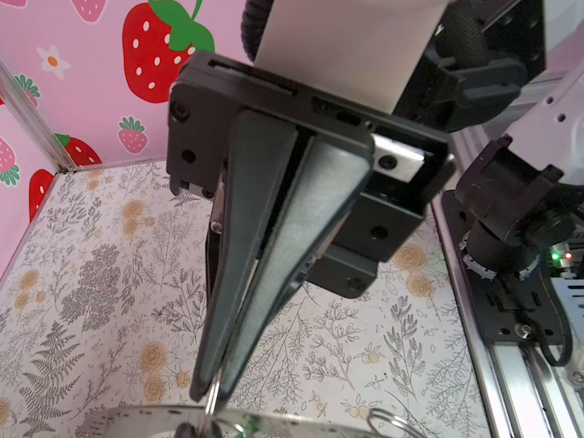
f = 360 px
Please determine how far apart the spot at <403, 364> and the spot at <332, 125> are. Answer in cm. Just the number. 36.9
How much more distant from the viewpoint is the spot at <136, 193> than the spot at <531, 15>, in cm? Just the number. 41.8
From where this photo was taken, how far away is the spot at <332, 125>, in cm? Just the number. 12.3
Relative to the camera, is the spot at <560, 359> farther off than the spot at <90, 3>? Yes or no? No.
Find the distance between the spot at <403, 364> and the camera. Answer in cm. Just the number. 42.9
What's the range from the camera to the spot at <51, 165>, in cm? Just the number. 73.7
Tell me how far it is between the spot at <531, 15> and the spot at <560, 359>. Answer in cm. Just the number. 30.0
